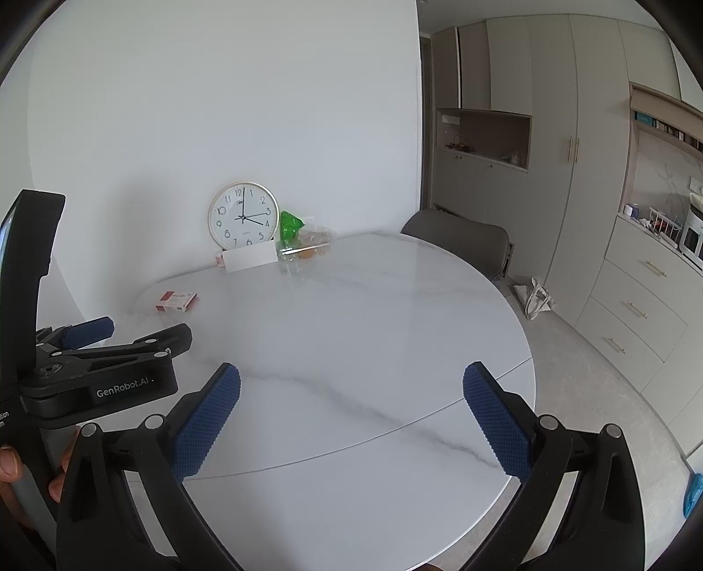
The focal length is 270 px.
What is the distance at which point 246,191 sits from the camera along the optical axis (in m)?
0.824

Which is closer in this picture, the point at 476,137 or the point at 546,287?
the point at 546,287

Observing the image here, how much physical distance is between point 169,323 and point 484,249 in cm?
109.1

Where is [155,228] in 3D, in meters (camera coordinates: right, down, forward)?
(-0.695, -0.216, 0.757)

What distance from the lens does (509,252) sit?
6.487 feet

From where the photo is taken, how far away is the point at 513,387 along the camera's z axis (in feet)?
1.506

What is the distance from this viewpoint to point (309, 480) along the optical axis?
34.5 centimetres

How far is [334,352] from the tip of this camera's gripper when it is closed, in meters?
0.463

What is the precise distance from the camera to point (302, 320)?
67.0 cm

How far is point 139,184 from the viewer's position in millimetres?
652

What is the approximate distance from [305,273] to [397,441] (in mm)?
596

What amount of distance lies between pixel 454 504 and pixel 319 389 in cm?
32.8

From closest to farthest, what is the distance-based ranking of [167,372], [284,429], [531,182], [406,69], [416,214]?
[167,372] < [284,429] < [406,69] < [416,214] < [531,182]

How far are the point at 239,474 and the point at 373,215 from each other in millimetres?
999

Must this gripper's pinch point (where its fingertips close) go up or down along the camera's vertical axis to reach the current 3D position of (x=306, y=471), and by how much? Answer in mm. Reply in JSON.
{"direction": "down", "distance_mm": 255}

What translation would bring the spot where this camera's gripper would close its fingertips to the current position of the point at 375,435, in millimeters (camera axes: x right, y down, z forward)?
(40, 211, 283)

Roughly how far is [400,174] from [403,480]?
3.405 ft

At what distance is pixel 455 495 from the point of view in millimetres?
304

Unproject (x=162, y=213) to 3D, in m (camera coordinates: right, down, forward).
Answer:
(-0.656, -0.262, 0.745)

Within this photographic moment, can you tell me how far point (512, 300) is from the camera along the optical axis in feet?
6.027

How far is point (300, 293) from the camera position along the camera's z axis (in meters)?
0.770

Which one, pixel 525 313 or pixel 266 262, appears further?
pixel 525 313

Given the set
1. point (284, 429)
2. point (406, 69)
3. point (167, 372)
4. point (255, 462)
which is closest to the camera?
point (167, 372)

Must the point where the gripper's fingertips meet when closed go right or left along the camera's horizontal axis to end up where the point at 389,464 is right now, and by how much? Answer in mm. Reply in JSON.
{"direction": "right", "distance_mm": 60}

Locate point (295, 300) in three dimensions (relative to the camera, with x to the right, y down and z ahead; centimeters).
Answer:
(-15.8, 3.2, 74.3)

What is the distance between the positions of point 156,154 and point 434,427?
1061 millimetres

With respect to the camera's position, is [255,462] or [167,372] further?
[255,462]
